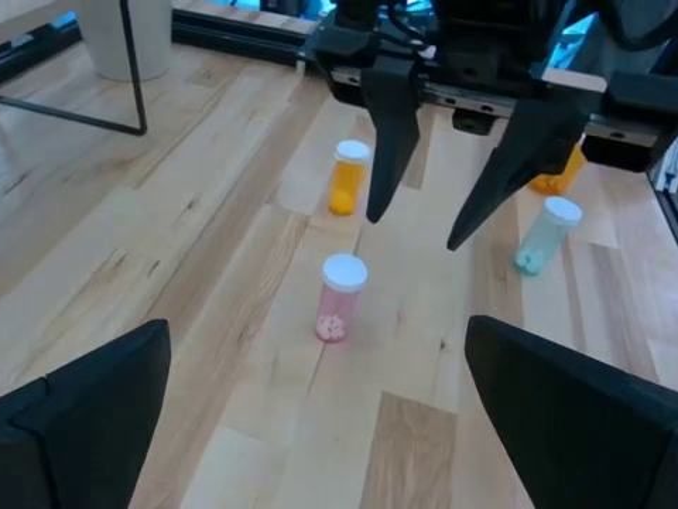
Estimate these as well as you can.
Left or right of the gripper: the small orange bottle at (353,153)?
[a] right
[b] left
[a]
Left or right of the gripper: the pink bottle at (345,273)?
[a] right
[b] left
[a]
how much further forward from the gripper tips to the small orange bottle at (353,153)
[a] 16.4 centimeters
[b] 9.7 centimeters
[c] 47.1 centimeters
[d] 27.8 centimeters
[d]
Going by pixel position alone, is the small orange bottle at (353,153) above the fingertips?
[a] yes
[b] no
[a]
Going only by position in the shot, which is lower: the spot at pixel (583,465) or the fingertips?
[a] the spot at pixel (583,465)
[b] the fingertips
[a]
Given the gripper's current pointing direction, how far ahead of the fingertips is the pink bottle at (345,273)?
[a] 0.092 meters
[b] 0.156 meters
[b]
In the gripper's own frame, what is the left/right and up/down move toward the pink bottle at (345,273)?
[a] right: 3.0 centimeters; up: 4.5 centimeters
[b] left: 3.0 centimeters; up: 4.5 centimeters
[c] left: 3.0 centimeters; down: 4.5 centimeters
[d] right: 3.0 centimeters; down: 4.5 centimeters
[d]
